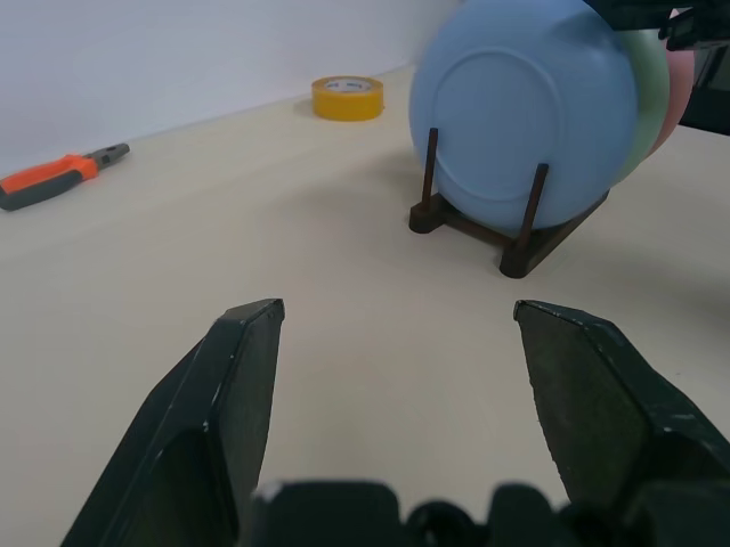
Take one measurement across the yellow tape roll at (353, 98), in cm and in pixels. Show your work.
Real size ≈ 10.0 cm
Endpoints: (313, 98), (382, 98)
Size in the image = 382 - 313 = 69 px
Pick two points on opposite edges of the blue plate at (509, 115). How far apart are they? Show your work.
Real size ≈ 16.3 cm
Endpoints: (410, 115), (637, 115)
Size in the image = 637 - 410 = 227 px
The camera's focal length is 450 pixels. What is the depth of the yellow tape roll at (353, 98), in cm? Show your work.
Distance = focal length * real size / size in the image = 450 * 10.0 / 69 = 65.2 cm
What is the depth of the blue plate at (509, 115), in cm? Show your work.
Distance = focal length * real size / size in the image = 450 * 16.3 / 227 = 32.3 cm
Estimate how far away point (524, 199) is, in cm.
34.2
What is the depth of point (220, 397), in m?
0.063
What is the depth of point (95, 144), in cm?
53.9
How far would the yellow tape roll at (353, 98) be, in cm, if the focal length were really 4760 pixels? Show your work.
Distance = focal length * real size / size in the image = 4760 * 10.0 / 69 = 689.9 cm
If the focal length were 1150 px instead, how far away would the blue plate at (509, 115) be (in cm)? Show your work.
Distance = focal length * real size / size in the image = 1150 * 16.3 / 227 = 82.6 cm
